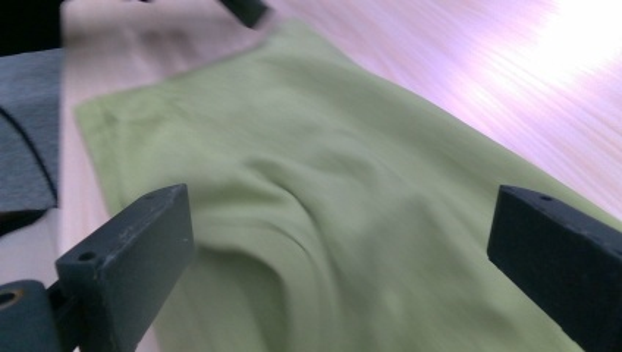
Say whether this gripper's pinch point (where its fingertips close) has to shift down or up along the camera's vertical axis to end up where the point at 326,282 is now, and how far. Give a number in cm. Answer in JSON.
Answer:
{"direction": "down", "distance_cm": 4.9}

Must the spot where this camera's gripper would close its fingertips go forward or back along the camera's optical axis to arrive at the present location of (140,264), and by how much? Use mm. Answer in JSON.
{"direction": "back", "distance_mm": 46}

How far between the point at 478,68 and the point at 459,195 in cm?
14.7

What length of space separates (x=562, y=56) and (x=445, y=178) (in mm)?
204

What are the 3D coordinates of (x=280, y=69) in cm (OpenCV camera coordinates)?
(-2.6, -9.1, 27.5)

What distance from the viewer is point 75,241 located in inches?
7.07

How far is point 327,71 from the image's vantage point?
0.275 metres

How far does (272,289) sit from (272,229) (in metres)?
0.034

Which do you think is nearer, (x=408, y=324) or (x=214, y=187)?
(x=408, y=324)

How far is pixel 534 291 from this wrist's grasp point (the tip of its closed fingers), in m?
0.062

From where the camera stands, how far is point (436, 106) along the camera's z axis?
0.247 m

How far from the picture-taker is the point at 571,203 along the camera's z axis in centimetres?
19.6

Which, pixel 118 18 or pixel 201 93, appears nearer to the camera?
pixel 201 93

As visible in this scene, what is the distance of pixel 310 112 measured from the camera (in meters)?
0.243

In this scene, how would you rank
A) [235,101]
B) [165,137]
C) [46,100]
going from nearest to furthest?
1. [165,137]
2. [235,101]
3. [46,100]

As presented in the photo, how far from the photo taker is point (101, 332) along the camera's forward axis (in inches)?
2.28

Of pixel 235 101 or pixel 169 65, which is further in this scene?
pixel 169 65

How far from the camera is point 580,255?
0.065 meters

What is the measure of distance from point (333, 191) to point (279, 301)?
7.3cm

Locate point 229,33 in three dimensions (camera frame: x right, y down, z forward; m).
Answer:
(-0.080, -0.141, 0.314)

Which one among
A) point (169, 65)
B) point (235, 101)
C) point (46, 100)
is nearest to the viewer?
point (235, 101)

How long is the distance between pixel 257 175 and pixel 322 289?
0.084 m

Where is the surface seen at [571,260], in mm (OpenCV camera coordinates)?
(55, 18, 67)

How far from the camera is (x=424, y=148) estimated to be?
0.221 meters

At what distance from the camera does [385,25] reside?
32.2 centimetres

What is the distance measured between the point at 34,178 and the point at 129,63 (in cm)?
102.5

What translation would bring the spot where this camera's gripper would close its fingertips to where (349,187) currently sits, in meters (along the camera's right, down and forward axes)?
(0.016, 0.001, 0.089)
